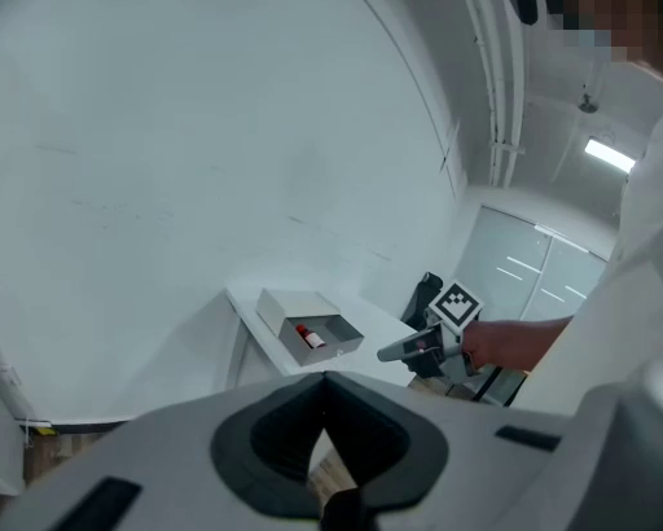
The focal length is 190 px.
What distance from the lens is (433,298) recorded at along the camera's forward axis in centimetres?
243.1

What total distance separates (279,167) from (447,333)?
2.128ft

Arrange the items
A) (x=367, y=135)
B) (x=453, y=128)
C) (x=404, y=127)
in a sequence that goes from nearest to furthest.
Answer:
(x=367, y=135)
(x=404, y=127)
(x=453, y=128)

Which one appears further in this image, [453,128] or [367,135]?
[453,128]

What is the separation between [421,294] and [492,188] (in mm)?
2048

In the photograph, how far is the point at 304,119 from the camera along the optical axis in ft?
1.96

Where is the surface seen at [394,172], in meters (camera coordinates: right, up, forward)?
(0.374, 0.553, 1.091)

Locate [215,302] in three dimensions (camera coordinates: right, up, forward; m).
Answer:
(-0.401, -0.125, 0.604)

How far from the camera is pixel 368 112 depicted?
0.78 m

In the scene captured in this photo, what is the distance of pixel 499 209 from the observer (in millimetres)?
2396

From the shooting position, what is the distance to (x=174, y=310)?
1.649 feet

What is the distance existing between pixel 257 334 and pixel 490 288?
3.17 metres

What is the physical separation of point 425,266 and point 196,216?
7.881ft

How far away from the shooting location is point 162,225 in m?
0.41

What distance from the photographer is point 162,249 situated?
1.415 feet

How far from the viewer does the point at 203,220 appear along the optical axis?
49.4 centimetres

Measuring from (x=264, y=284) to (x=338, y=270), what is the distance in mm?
434

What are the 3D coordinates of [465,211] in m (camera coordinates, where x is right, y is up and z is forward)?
(2.032, 0.836, 2.636)

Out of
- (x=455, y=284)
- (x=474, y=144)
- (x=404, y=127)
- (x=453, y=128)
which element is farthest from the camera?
(x=474, y=144)

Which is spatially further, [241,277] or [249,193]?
[241,277]

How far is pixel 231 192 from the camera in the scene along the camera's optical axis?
524 mm

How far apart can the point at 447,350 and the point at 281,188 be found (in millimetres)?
649

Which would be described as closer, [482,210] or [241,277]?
[241,277]
